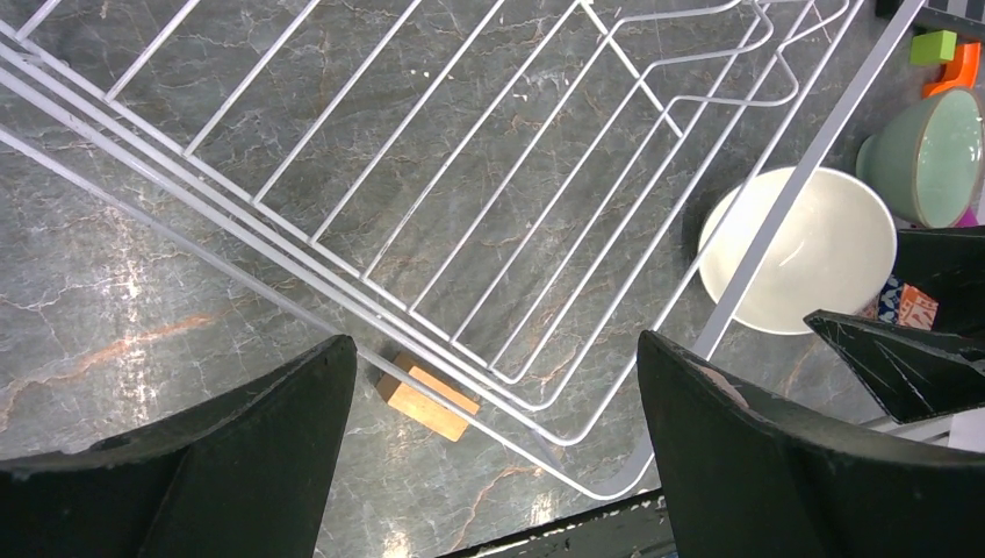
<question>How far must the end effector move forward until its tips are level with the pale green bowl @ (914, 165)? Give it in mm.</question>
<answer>239mm.</answer>
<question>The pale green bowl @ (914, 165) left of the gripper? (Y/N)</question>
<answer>N.</answer>
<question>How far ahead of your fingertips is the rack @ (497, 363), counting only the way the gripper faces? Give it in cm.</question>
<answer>8.0cm.</answer>
